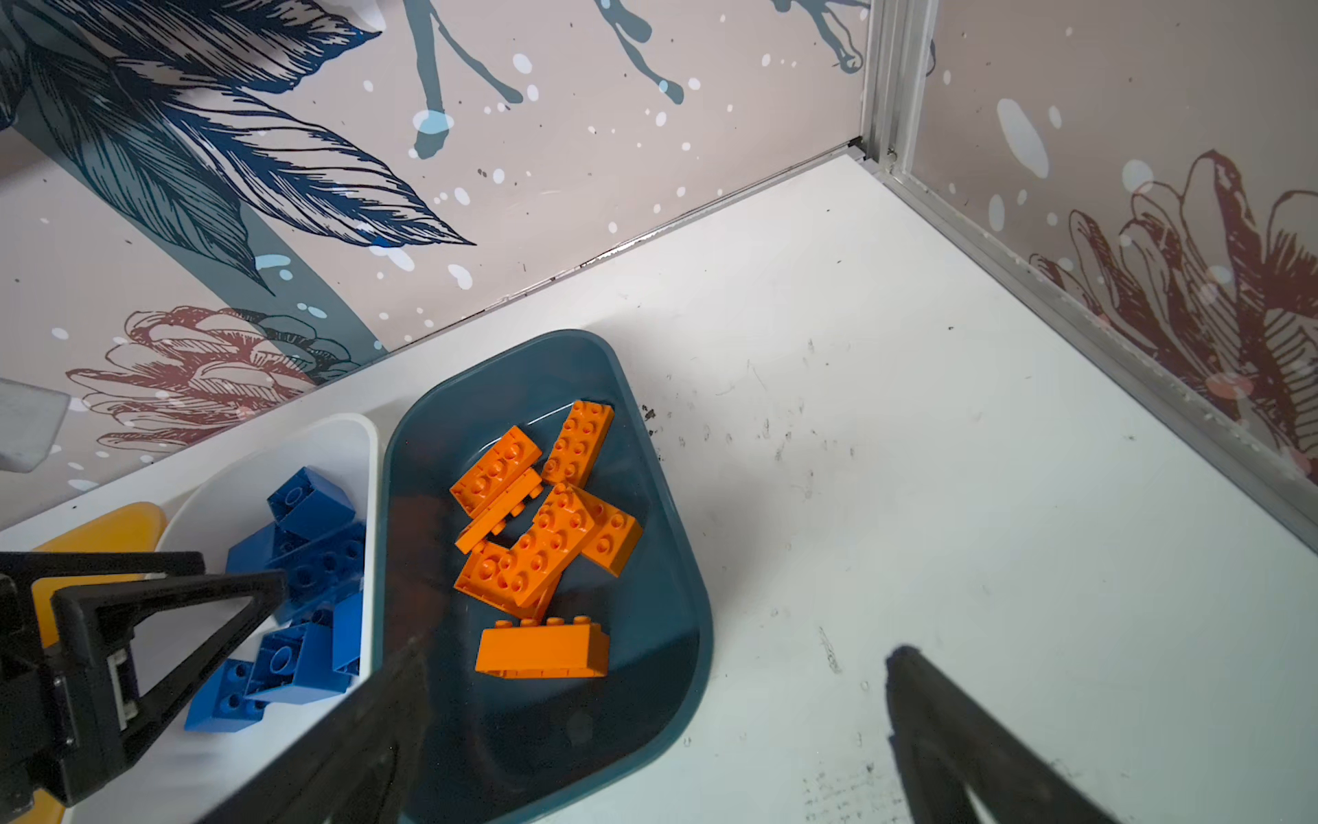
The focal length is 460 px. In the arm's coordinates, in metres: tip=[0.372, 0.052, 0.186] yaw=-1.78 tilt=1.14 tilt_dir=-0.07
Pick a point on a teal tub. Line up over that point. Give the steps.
Teal tub: at (642, 713)
Spot straight below the gripper: (752, 733)
Gap right in the picture ≈ -0.054 m
Gap up in the picture ≈ 0.010 m
Picture right, in the arm's axes = (cos(yaw), sin(yaw)) = (cos(-1.78), sin(-1.78)) = (-0.208, -0.978)
Picture up, in the arm's axes = (-sin(yaw), cos(yaw)) = (0.978, -0.208)
Move = gap right · picture right + gap up · picture up = -0.054 · (-0.208, -0.978) + 0.010 · (0.978, -0.208) = (0.021, 0.051) m
Target = tip + move = (0.372, 0.052) + (0.021, 0.051) = (0.393, 0.103) m
Distance to move = √(0.021² + 0.051²) = 0.055 m
Lined up to begin with (within 0.02 m)? 0.055 ≥ 0.02, so no
